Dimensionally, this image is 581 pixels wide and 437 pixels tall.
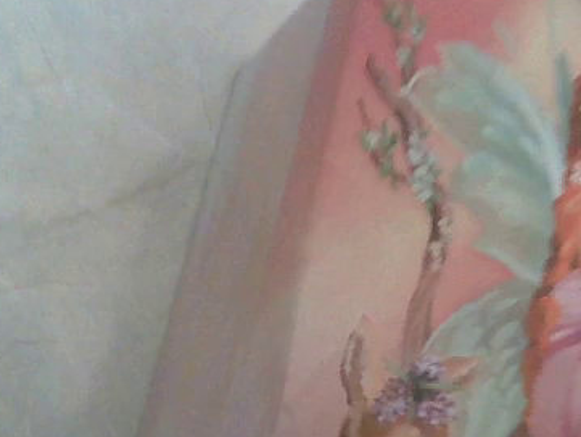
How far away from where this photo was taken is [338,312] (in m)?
0.108

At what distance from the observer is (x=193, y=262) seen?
0.177 m

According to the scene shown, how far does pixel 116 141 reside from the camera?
7.27 inches

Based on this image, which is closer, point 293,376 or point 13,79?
point 293,376

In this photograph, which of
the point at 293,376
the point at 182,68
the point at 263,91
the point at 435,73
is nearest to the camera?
the point at 293,376

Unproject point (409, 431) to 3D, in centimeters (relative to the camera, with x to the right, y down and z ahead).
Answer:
(2.1, 3.8, 11.0)

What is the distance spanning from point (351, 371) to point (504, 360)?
1.40 inches

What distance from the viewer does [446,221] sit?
0.397 feet

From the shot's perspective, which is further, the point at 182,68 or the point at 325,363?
the point at 182,68

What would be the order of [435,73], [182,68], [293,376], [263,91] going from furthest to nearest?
[182,68] → [263,91] → [435,73] → [293,376]

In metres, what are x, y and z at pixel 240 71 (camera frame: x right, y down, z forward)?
(-0.016, -0.045, 0.203)

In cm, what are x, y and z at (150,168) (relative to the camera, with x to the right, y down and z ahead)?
(-4.1, -1.4, 18.7)

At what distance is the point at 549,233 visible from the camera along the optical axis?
0.436 ft

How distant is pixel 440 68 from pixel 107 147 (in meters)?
0.099

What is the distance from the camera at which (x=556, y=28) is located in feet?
0.471

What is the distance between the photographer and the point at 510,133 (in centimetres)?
13.2

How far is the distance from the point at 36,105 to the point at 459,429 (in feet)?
0.453

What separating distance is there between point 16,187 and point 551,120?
0.134m

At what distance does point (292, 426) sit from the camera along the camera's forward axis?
0.329ft

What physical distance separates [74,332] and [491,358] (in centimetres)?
11.0

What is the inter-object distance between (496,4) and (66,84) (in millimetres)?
115

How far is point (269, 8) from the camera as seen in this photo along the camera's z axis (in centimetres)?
21.4

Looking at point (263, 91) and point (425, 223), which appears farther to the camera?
point (263, 91)
